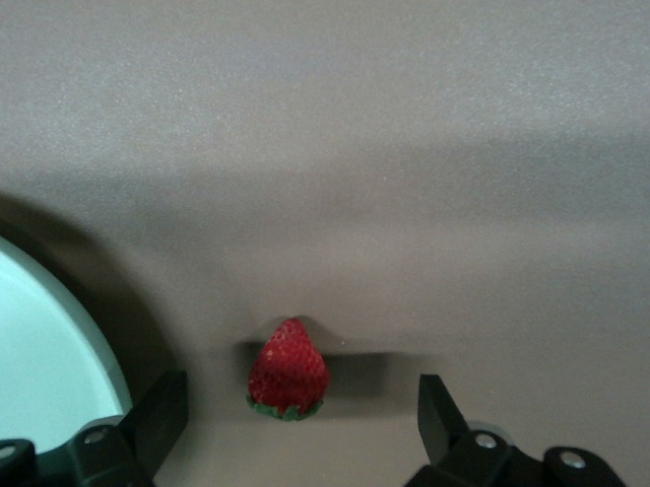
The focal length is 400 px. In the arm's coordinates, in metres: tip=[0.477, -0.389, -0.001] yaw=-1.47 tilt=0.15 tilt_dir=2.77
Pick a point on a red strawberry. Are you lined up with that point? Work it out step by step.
Red strawberry: pixel (288, 371)
Going straight down, the gripper lands at: (303, 396)
Gap right in the image ≈ -0.003 m
Gap up in the image ≈ 0.019 m
Image right, in the arm's axes = (cos(yaw), sin(yaw)) = (cos(-1.47), sin(-1.47)) = (0.101, -0.995)
Image up, in the arm's axes = (-sin(yaw), cos(yaw)) = (0.995, 0.101)
Move = gap right · image right + gap up · image up = -0.003 · (0.101, -0.995) + 0.019 · (0.995, 0.101) = (0.019, 0.005) m
New position = tip + move = (0.477, -0.389) + (0.019, 0.005) = (0.496, -0.384) m
Distance to move = √(0.019² + 0.005²) = 0.01965 m
Lined up (within 0.02 m)? 0.01965 < 0.02, so yes
